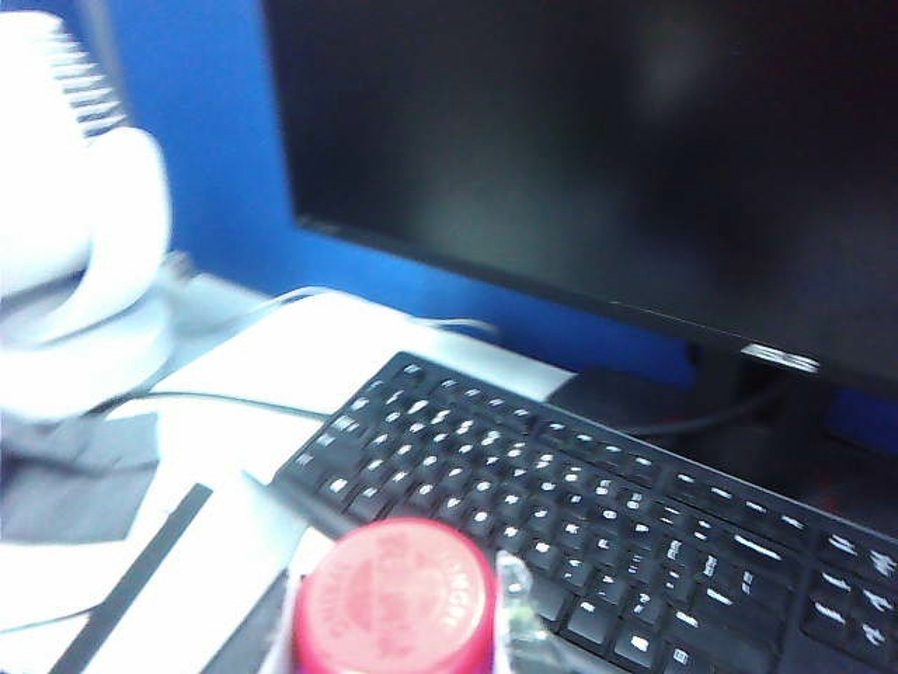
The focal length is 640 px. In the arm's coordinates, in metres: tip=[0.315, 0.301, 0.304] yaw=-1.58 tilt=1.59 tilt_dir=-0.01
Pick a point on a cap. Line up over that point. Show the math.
Cap: at (394, 596)
Going straight down, the gripper lands at: (397, 583)
Gap right in the image ≈ 0.001 m
Gap up in the image ≈ -0.007 m
Image right, in the arm's axes = (cos(yaw), sin(yaw)) = (cos(-1.58), sin(-1.58)) = (-0.009, -1.000)
Image up, in the arm's axes = (-sin(yaw), cos(yaw)) = (1.000, -0.009)
Move = gap right * image right + gap up * image up = 0.001 * (-0.009, -1.000) + (-0.007) * (1.000, -0.009) = (-0.007, -0.001) m
Target = tip + move = (0.315, 0.301) + (-0.007, -0.001) = (0.308, 0.300) m
Distance to move = sqrt((-0.007)^2 + (-0.001)^2) = 0.007 m
Already lined up (within 0.02 m)? 0.007 < 0.02, so yes
